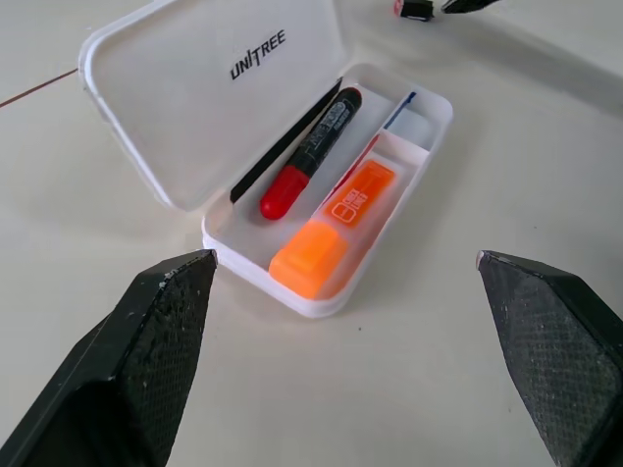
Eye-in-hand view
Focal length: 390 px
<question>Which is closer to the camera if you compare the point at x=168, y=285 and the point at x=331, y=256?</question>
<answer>The point at x=168, y=285 is closer.</answer>
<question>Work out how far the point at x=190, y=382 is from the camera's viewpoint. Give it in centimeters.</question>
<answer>Roughly 8.3cm.</answer>
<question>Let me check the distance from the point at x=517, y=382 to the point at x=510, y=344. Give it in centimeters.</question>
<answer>Roughly 0.8cm in a straight line.</answer>
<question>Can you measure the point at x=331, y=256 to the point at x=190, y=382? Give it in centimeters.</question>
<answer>Roughly 12.9cm in a straight line.</answer>
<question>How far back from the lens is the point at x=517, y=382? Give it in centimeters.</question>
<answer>Somewhere near 8.3cm.</answer>
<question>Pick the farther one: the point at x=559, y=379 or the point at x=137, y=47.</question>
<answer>The point at x=137, y=47, I'd say.</answer>
